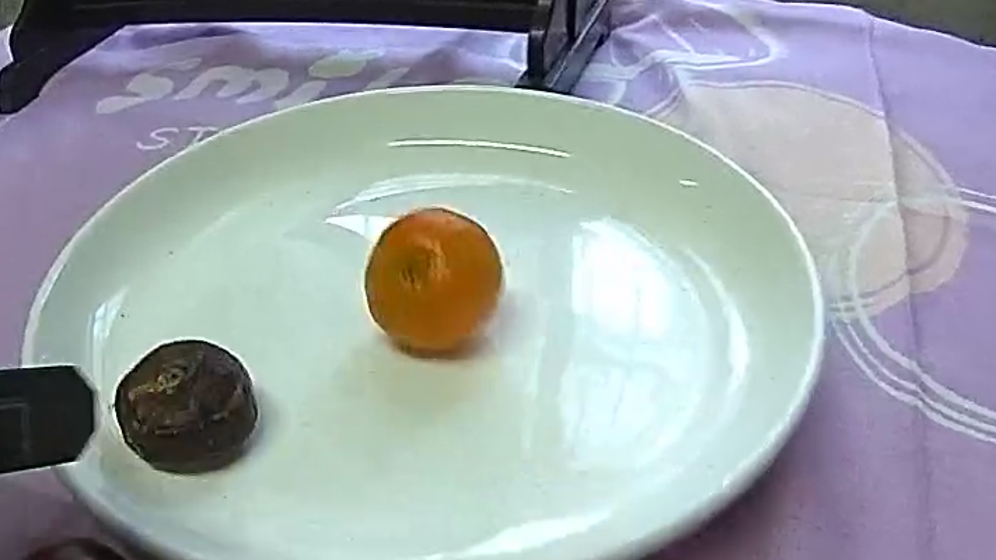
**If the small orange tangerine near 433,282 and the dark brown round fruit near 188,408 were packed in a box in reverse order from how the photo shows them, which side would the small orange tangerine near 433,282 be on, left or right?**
left

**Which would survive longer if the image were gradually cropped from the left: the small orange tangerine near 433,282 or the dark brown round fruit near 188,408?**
the small orange tangerine

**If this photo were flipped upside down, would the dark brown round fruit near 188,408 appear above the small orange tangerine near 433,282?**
yes

